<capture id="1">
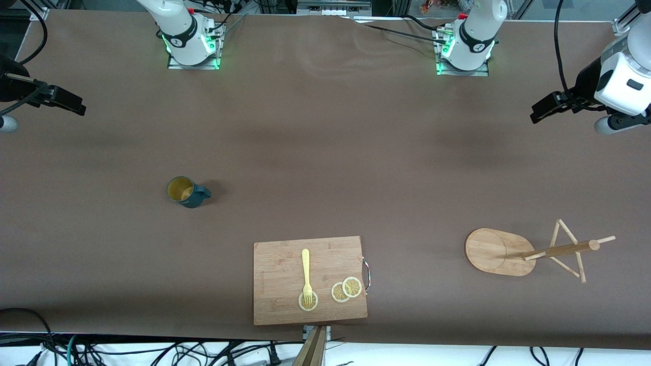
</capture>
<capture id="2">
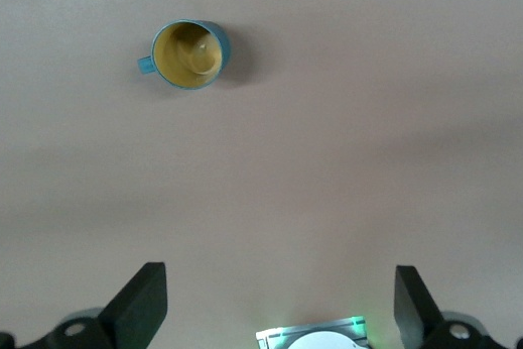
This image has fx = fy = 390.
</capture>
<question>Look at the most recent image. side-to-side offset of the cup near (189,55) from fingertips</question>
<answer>Left 153mm.</answer>
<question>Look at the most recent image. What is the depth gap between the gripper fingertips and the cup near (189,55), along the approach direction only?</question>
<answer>Approx. 400mm.</answer>
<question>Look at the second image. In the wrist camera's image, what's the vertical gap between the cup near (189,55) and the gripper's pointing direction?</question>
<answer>Up 121mm.</answer>
